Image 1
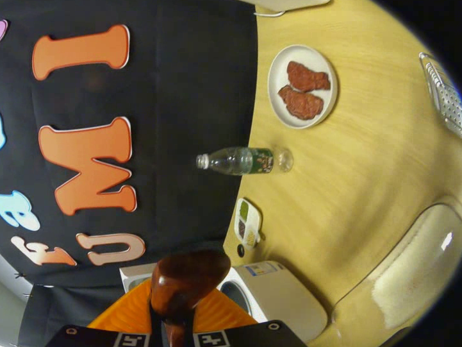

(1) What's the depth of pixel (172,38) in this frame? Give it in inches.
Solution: 17.4
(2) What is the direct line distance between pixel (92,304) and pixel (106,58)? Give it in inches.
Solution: 49.3
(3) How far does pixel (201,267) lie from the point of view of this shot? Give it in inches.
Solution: 3.0
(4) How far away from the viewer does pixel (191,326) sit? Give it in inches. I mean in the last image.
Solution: 2.7
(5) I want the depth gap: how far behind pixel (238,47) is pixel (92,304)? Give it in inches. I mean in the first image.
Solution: 6.4
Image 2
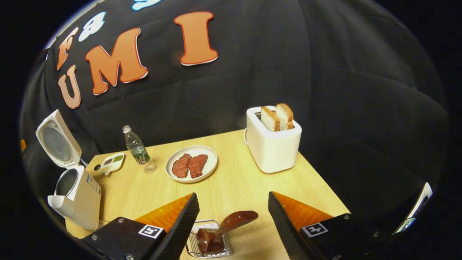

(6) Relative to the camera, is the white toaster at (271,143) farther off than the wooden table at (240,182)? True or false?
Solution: false
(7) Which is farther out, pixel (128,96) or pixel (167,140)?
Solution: pixel (167,140)
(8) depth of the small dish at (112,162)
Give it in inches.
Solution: 22.1
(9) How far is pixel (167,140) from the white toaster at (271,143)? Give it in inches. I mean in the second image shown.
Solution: 22.1
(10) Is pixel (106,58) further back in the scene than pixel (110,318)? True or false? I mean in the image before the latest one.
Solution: true
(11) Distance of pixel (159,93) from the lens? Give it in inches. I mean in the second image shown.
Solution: 22.8
